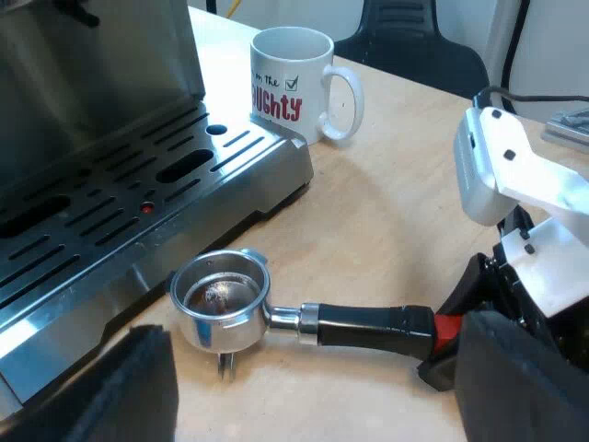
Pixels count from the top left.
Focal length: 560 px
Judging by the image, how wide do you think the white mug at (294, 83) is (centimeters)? 10.7
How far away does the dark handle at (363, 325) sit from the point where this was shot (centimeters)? 34.1
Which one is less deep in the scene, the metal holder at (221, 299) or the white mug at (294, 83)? metal holder
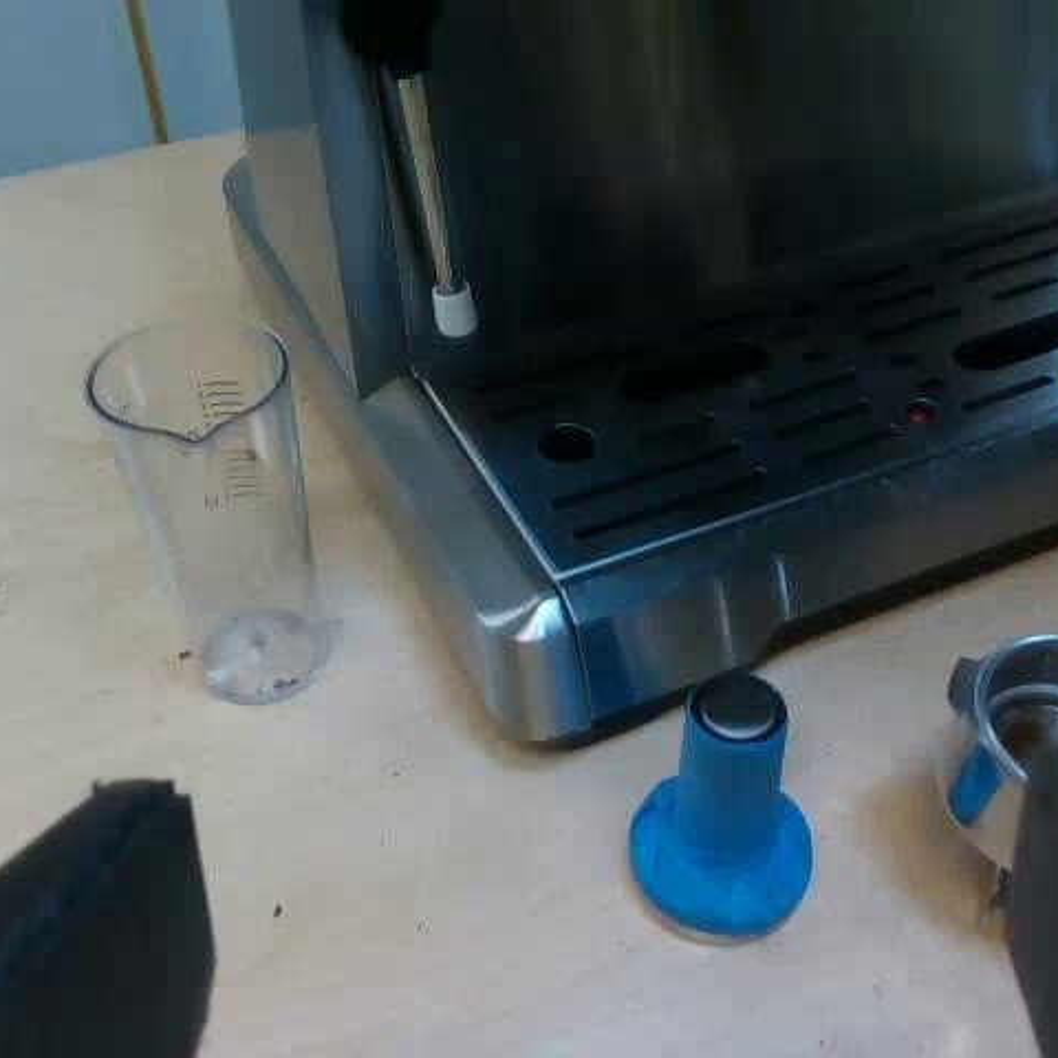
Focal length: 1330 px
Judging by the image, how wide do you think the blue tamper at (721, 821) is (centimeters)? 4.5
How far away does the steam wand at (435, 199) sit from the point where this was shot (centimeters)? 39.7
